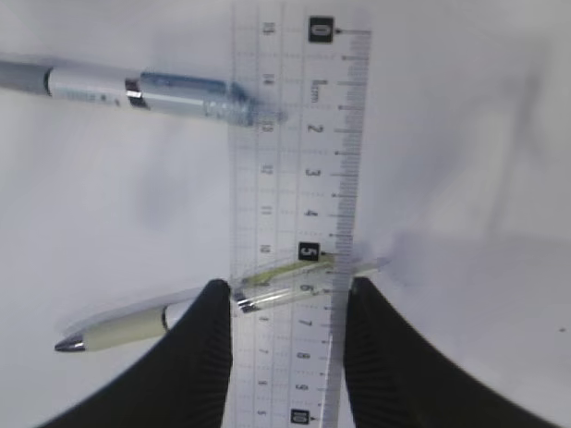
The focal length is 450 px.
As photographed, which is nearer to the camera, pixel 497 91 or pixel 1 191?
pixel 497 91

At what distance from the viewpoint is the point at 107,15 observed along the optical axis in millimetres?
186

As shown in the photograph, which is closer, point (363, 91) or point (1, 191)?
point (363, 91)

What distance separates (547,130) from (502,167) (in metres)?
0.022

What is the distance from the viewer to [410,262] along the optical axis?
0.196 m

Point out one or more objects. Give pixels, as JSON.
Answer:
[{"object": "ruler", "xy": [297, 158]}]

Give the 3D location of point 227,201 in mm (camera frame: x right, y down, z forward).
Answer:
(-25, -6, 197)

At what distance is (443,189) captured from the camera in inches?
7.41

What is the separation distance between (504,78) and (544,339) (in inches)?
4.41

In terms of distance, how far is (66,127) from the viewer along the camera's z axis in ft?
0.648

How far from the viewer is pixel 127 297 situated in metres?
0.210

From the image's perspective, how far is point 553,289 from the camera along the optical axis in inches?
7.58

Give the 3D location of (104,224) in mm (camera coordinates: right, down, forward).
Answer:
(-81, 4, 204)

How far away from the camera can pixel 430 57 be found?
0.178 meters

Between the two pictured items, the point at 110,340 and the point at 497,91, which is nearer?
the point at 497,91

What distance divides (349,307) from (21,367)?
7.46 inches

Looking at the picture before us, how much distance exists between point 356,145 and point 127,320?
4.97 inches

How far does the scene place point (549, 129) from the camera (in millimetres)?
179
